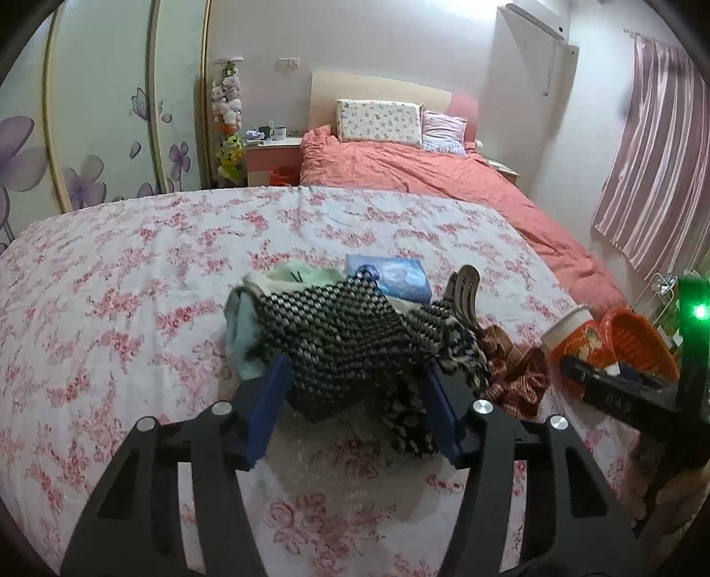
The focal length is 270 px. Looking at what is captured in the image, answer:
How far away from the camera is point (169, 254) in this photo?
0.254 meters

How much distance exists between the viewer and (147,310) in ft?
0.637

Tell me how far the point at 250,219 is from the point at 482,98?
268.5 centimetres

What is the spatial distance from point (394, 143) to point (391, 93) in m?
0.477

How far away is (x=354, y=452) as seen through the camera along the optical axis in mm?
141

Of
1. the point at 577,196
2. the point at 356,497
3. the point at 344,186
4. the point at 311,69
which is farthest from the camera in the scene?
the point at 577,196

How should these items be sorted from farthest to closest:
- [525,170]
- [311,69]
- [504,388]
[525,170] > [311,69] > [504,388]

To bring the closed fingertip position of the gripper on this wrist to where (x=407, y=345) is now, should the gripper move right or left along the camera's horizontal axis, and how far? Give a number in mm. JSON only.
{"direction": "right", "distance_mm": 26}

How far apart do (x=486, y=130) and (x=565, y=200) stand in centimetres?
114.4

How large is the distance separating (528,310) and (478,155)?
7.455ft

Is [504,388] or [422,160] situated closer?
[504,388]

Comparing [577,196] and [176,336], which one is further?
[577,196]

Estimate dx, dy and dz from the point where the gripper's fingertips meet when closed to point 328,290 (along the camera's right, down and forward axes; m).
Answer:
(-0.016, -0.034, 0.044)

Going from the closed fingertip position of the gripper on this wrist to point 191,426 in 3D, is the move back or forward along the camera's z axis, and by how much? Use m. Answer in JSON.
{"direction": "back", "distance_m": 0.068}

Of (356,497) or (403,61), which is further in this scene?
(403,61)

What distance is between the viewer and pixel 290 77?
5.352ft

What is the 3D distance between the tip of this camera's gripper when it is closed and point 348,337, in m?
0.018

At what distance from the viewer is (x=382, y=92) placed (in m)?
1.756

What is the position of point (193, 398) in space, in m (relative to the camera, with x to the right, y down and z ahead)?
(-0.106, 0.072, 0.148)

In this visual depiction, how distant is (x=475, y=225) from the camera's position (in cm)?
38.8

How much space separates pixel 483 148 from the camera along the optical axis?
223.8 cm

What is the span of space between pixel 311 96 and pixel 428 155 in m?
1.023

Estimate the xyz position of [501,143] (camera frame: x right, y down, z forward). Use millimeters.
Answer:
(1528, -1513, 2218)

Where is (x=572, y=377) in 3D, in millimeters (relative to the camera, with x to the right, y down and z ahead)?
(180, 72, 162)

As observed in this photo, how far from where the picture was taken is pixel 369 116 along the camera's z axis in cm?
175.0

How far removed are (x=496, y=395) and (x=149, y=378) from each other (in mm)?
237

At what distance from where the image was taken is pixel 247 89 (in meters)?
1.626
